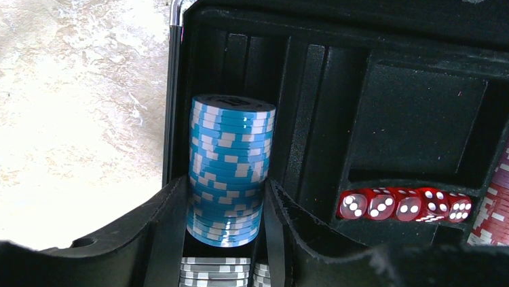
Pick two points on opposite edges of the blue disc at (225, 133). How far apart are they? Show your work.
True size ≈ 3.6 cm
Edges: (191, 130), (270, 138)
Size in pixels = √((270 − 191)² + (138 − 130)²) = 79 px
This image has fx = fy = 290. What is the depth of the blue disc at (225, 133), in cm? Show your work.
Depth = focal length × true size ÷ size in pixels = 290 × 3.6 ÷ 79 = 13.2 cm
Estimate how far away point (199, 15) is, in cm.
11.8
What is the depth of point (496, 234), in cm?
17.9
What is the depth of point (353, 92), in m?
0.15
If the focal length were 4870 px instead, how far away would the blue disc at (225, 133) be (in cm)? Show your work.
Depth = focal length × true size ÷ size in pixels = 4870 × 3.6 ÷ 79 = 221.9 cm
